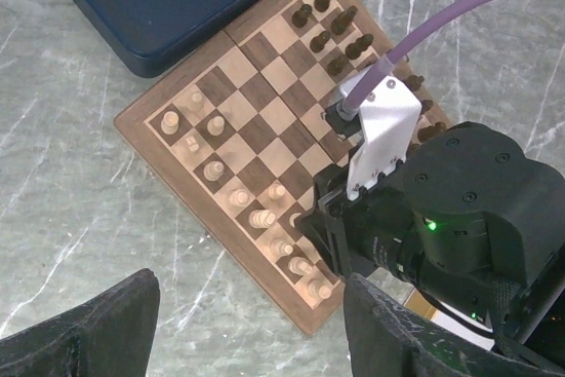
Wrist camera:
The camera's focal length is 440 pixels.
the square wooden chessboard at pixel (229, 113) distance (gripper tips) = 31.9 centimeters
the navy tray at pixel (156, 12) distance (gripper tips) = 38.8 centimeters
